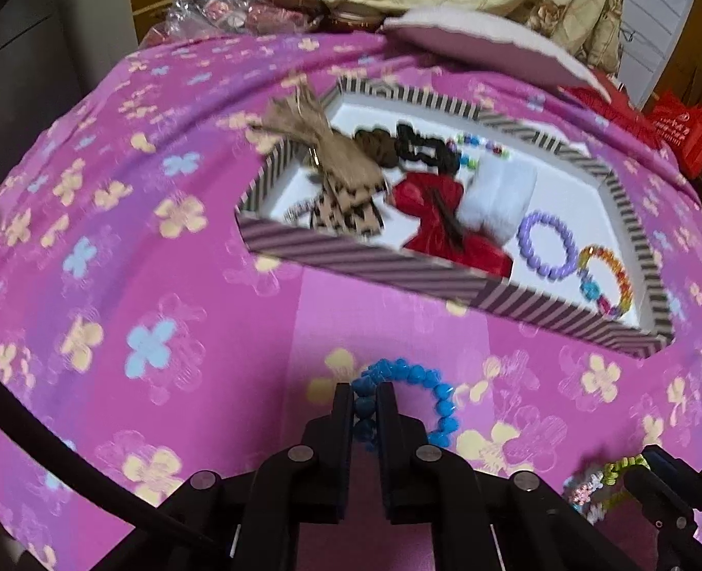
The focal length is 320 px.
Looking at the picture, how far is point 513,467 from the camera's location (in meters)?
0.137

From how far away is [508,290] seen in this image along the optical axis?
16.0cm

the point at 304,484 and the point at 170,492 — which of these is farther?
the point at 170,492

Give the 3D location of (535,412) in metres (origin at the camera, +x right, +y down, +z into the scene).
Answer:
(0.111, 0.075, 0.155)

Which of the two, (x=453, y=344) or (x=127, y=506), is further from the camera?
(x=453, y=344)

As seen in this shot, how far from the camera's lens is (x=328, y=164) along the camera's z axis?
0.188 meters

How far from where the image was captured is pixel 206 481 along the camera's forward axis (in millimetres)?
64

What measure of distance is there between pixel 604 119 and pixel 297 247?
0.619 m

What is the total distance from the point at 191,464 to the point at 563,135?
1.841 feet

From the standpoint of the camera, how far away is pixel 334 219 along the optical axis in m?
0.201

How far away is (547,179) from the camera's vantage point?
0.910 ft

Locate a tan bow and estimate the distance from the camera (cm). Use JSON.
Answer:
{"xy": [315, 136], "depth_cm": 20.5}

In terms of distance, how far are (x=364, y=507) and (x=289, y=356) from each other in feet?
0.292

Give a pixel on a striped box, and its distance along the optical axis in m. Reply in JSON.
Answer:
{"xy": [366, 264], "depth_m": 0.178}

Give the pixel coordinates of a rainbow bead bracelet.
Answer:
(605, 280)

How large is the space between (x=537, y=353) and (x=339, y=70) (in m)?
0.439

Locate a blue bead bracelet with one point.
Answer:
[440,403]

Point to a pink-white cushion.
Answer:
[489,43]

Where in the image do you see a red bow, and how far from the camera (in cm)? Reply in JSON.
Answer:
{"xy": [438, 213], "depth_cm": 20.6}

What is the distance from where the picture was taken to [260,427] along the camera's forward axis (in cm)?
14.5

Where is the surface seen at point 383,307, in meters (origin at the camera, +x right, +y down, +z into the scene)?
(0.019, 0.013, 0.186)

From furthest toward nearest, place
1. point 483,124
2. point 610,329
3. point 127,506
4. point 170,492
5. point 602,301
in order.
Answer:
point 483,124, point 602,301, point 610,329, point 170,492, point 127,506

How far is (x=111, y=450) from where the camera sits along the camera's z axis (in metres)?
0.125
